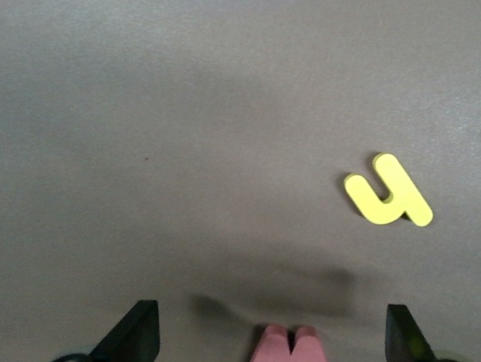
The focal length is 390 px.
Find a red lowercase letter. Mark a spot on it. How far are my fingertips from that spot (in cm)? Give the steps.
Where the fingertips would meet: pixel (273, 322), depth ~ 16.4 cm
Red lowercase letter: pixel (290, 356), depth ~ 16.2 cm
Forward = object depth - fingertip depth = 16.2 - 16.4 = -0.2 cm
Right of the fingertips ~ 0.8 cm
Down from the fingertips ~ 1.3 cm
Straight-line distance = sqrt(forward**2 + right**2 + down**2) = sqrt((-0.2)**2 + 0.8**2 + 1.3**2) = 1.5 cm
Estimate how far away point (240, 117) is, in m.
0.155
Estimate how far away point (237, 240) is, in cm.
16.2
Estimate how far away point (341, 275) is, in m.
0.164
